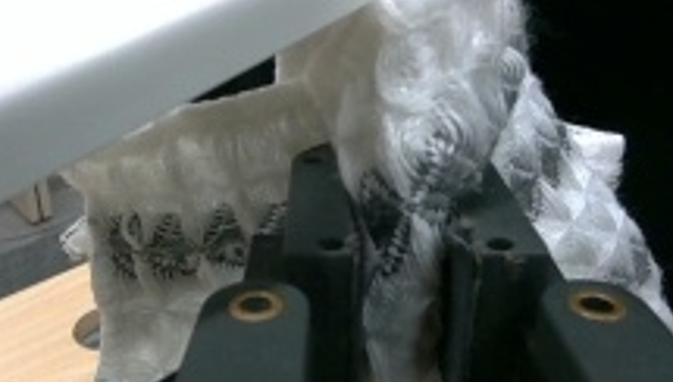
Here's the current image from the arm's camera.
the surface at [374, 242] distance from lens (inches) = 3.6
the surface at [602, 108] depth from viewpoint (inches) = 43.8
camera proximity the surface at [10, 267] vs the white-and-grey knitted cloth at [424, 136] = white-and-grey knitted cloth at [424, 136]
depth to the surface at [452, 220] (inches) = 3.6
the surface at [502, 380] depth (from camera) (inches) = 3.3
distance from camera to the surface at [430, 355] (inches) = 3.6
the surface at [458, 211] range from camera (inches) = 3.6
